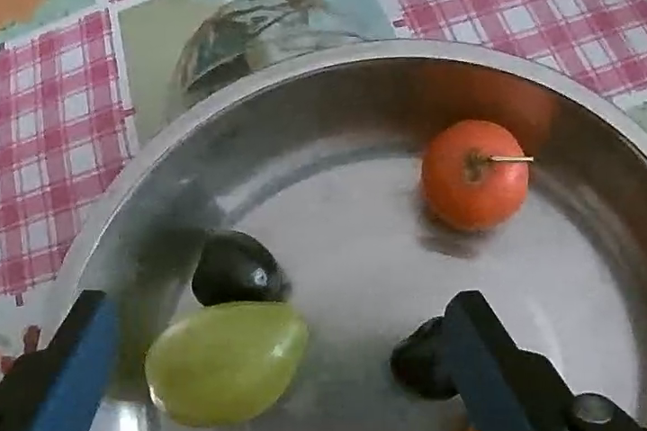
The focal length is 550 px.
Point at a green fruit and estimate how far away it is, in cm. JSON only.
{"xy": [222, 363], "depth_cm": 14.8}
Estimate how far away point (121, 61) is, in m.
0.233
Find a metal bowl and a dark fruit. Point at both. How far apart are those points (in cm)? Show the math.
Metal bowl: at (612, 274), depth ≈ 16.5 cm
Dark fruit: at (237, 266), depth ≈ 17.2 cm
Offset in the image plane ≈ 13.0 cm
Depth offset = 17.2 − 16.5 = 0.7 cm
Distance = √(offset in the image plane² + depth offset²) = √(13.0² + 0.7²) = 13.0 cm
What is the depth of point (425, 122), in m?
0.190
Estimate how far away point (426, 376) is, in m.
0.152
